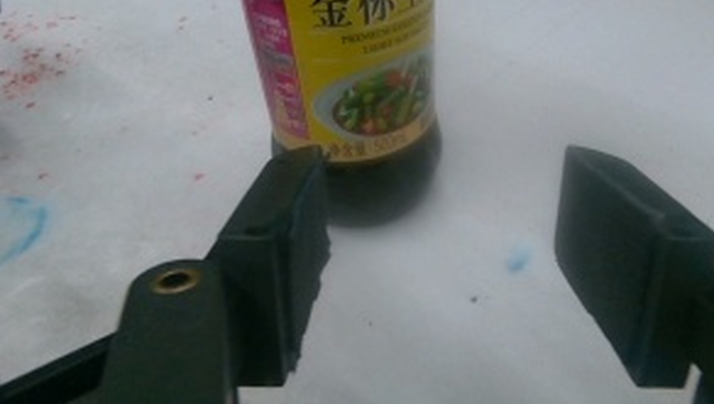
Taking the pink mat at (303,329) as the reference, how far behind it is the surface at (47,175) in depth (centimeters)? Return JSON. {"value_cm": null}
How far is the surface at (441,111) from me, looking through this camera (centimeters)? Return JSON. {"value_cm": 25.5}
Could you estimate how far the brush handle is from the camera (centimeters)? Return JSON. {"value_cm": null}
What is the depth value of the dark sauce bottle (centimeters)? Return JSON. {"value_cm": 14.7}
